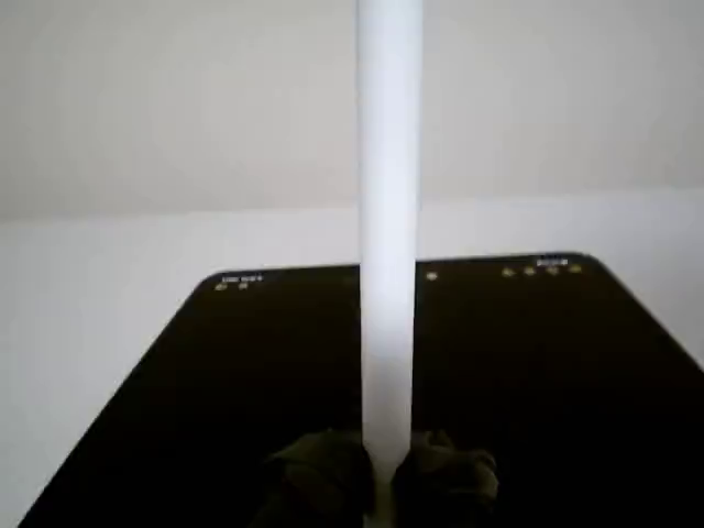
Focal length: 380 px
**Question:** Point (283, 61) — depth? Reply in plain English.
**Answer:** The depth of point (283, 61) is 39.2 cm.

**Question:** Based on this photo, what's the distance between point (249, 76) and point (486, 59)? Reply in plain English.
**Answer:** The Euclidean distance from point (249, 76) to point (486, 59) measures 24.3 cm.

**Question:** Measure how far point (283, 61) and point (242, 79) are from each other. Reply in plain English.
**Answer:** distance from point (283, 61) to point (242, 79) is roughly 4.8 cm

